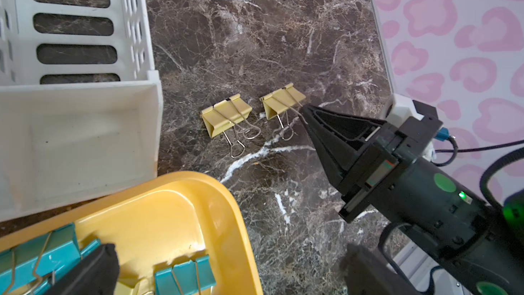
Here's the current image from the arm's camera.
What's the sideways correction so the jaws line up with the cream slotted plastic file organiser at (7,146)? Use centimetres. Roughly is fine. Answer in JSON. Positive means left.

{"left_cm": 12}

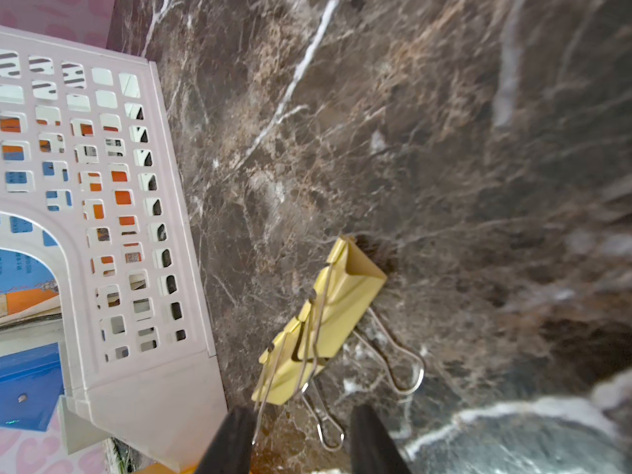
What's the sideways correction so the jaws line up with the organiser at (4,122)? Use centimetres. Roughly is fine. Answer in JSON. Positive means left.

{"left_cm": 20}

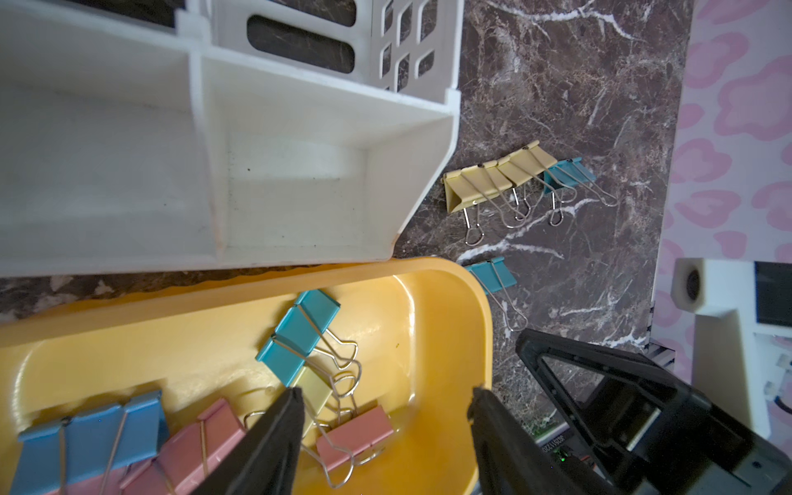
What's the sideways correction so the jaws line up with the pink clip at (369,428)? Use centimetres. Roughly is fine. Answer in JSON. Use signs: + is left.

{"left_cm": 1}

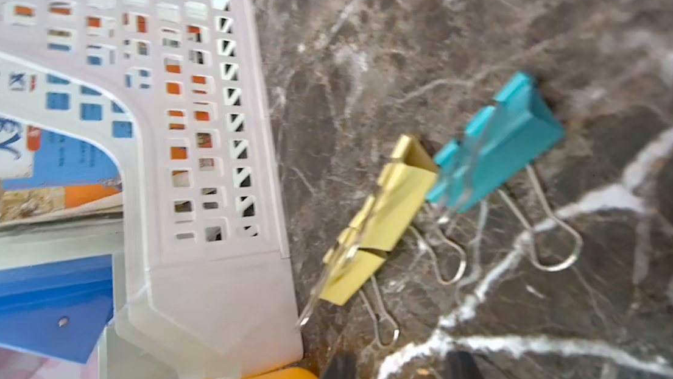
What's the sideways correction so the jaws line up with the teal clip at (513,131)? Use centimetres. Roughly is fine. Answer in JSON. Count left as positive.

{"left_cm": -4}

